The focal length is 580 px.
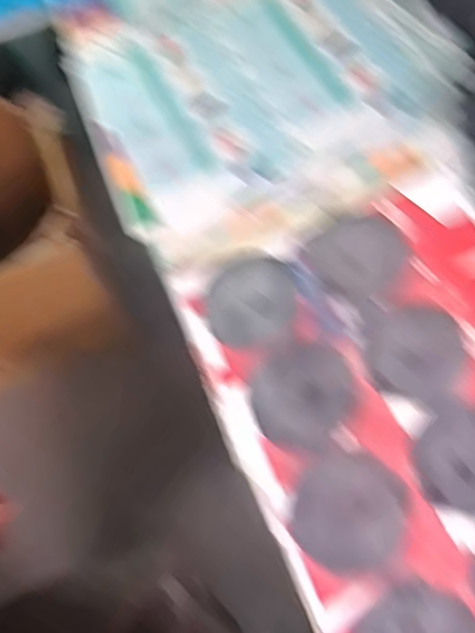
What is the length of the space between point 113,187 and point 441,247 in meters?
0.525

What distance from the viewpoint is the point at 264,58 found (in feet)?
3.376

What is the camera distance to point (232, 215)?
910mm

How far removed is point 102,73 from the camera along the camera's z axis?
1020 millimetres

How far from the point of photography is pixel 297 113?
975mm

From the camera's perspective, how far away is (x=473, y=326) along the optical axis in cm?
82.3

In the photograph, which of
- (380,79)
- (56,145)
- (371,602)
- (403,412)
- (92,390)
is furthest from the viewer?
(92,390)

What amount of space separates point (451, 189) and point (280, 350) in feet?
1.252

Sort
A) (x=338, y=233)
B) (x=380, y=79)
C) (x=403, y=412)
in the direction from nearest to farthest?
(x=403, y=412), (x=338, y=233), (x=380, y=79)

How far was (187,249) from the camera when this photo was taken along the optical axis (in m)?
0.898

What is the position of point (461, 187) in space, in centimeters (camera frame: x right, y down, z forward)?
(35.4, -20.3, 90.5)

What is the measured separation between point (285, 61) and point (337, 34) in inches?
4.21

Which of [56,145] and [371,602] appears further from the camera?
[56,145]

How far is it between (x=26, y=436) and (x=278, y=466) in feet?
4.706

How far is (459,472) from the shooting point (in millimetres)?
748

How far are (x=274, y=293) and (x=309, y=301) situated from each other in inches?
2.07

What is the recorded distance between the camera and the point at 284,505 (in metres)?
0.745

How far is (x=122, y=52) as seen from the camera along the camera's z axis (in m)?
1.030

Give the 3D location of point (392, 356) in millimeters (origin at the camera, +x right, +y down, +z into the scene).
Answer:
(214, 55, 802)

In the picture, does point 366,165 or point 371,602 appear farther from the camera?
point 366,165

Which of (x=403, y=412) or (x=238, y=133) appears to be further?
(x=238, y=133)

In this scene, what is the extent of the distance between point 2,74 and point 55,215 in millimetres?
904

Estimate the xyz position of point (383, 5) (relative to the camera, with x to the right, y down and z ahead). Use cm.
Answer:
(26.8, -57.0, 104.5)
